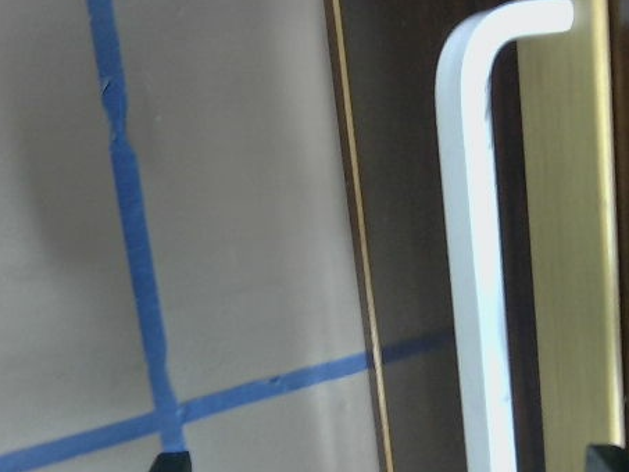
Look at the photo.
Range to the spot at 114,424 (cm)?
=> 27.5
The spot at 178,186 — depth (cm)?
=> 27.3
depth from camera for the spot at 365,200
In cm, please.
=> 28.0
In the actual world, the spot at 356,103 is how far from the spot at 365,200 (cm)?
=> 4.2
